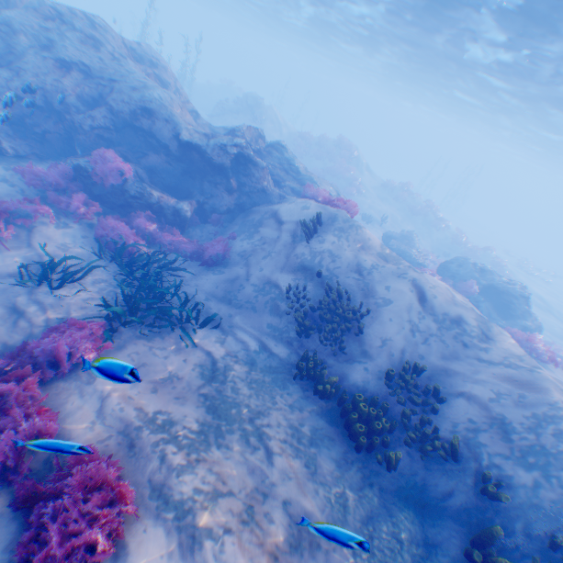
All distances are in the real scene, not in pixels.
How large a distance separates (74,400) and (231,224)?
27.5 feet

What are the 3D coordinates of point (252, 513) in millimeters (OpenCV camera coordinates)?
(-445, 3505, 4501)

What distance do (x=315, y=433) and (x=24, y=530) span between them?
4.73m

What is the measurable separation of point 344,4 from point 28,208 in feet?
82.3

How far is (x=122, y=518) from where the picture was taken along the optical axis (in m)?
3.75

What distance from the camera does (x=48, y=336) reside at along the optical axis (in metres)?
6.15

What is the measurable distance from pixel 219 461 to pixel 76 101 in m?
13.6

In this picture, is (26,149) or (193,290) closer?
(193,290)

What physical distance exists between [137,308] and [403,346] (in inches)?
281

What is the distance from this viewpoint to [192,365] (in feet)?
23.4

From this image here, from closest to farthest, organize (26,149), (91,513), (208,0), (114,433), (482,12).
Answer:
1. (91,513)
2. (114,433)
3. (26,149)
4. (482,12)
5. (208,0)

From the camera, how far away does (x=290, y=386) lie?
7.45m

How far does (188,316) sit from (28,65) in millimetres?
11536

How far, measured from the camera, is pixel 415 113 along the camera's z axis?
62612 mm

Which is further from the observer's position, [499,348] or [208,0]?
[208,0]

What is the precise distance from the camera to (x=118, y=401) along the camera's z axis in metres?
5.73

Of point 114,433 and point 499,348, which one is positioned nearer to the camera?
point 114,433

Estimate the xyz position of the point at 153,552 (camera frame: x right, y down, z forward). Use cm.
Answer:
(-159, 338, 373)

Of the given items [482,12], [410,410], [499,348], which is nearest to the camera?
[410,410]

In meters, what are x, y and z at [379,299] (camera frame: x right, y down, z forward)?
(3.04, 0.56, 9.09)

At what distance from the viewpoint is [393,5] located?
696 inches

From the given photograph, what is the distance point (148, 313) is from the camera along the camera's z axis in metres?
7.70

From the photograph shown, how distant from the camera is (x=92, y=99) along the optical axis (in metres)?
11.6
